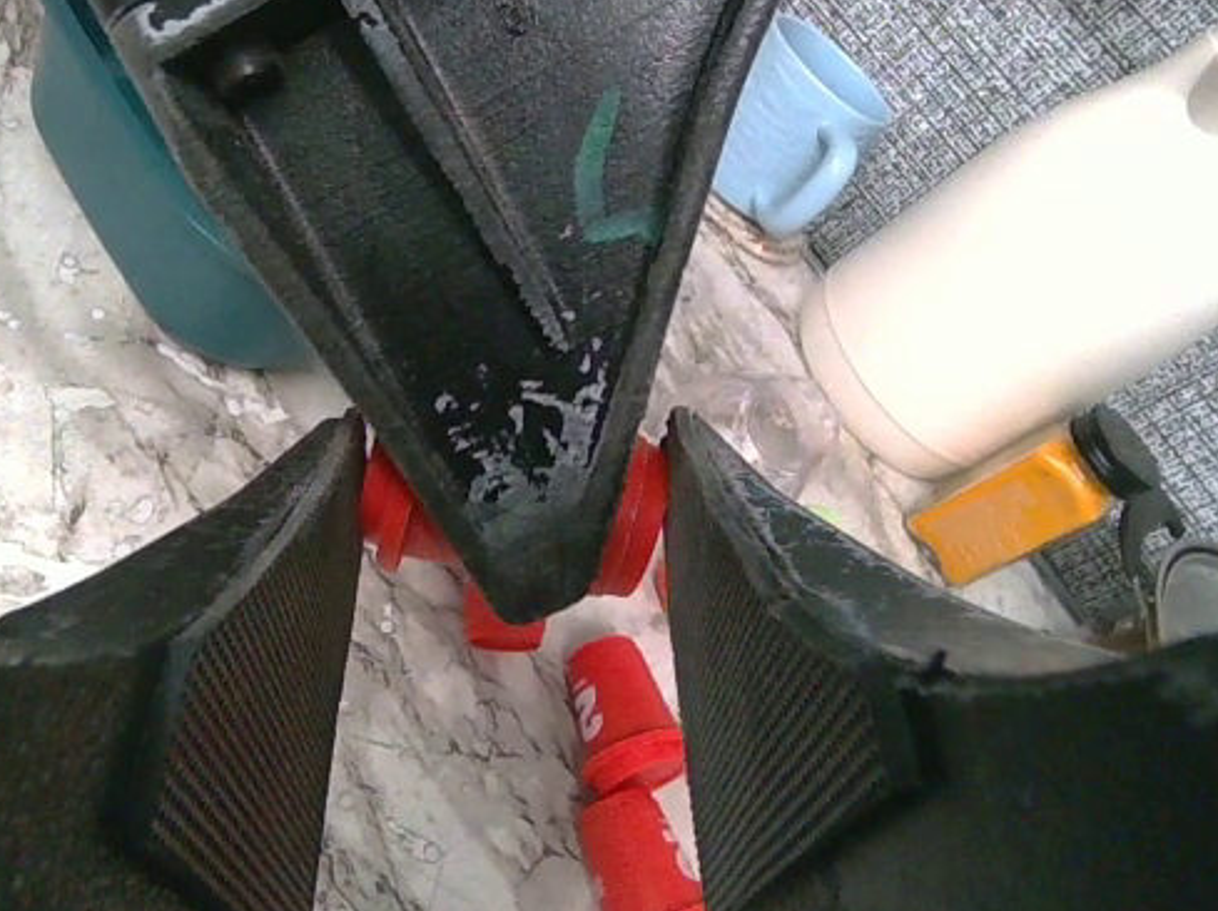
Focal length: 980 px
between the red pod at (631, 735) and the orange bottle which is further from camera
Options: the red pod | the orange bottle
the orange bottle
